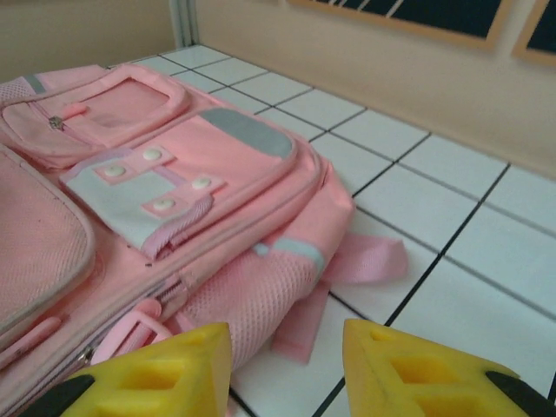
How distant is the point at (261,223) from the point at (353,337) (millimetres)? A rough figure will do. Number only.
160
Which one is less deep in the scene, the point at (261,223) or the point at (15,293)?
point at (15,293)
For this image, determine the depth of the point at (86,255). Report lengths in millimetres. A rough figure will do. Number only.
188
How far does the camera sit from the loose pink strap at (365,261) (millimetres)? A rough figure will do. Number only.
255
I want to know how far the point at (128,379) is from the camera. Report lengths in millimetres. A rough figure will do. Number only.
66
